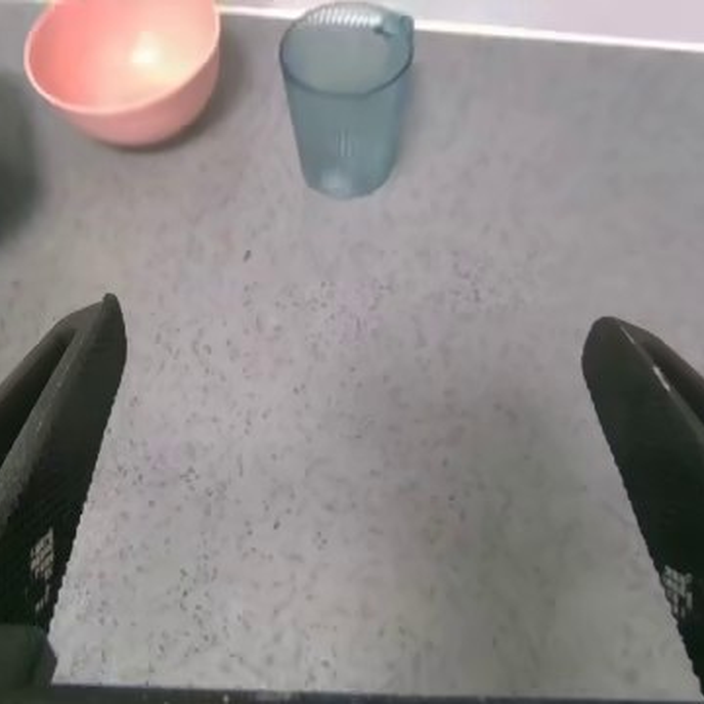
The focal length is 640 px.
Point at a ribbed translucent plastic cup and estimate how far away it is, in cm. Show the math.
Position in the image: (347, 47)
Endpoints: (289, 96), (406, 103)
Span in pixels = sqrt((406 - 289)**2 + (103 - 96)**2) = 117 px
True span ~ 7.5 cm
Depth = focal length * true span / span in pixels = 640 * 7.5 / 117 = 41.0 cm
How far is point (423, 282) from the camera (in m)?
0.448
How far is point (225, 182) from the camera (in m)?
0.498
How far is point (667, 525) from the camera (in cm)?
9.4
